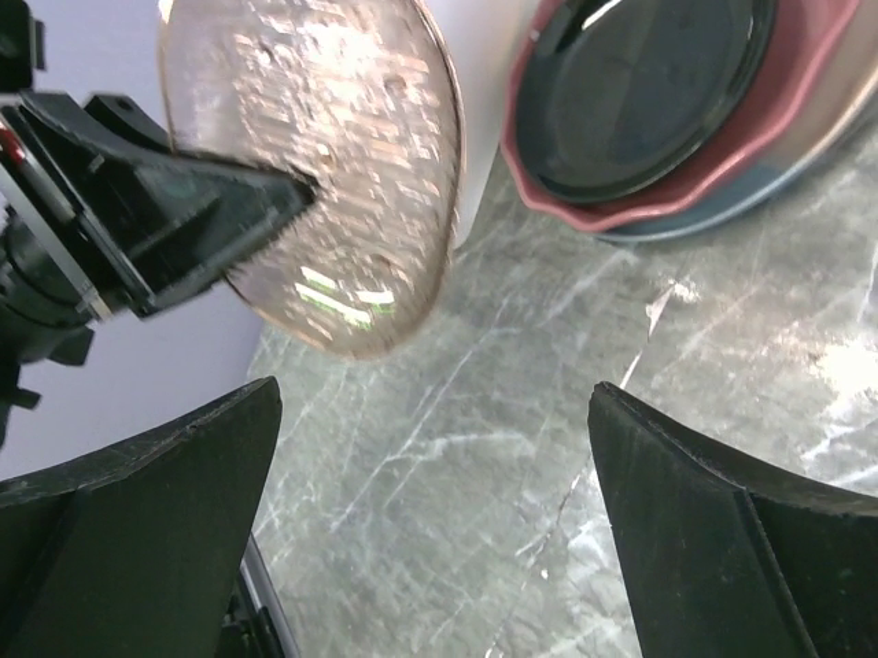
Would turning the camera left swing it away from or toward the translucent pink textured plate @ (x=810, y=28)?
away from
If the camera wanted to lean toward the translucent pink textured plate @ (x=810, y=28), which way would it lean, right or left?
right
